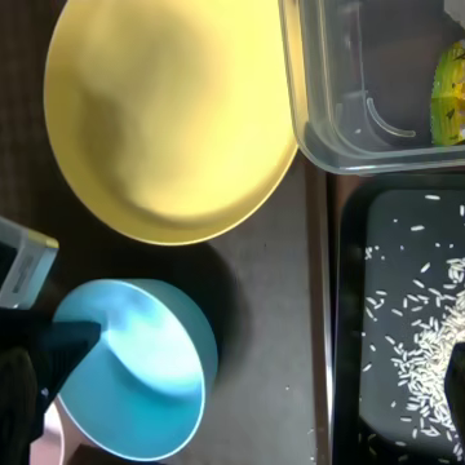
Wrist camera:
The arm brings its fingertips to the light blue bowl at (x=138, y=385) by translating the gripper 7.0 centimeters to the left, 16.3 centimeters down and 16.3 centimeters forward.
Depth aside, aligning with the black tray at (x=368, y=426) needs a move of 8.4 centimeters to the right and 14.5 centimeters down.
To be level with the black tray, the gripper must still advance 11.1 centimeters.
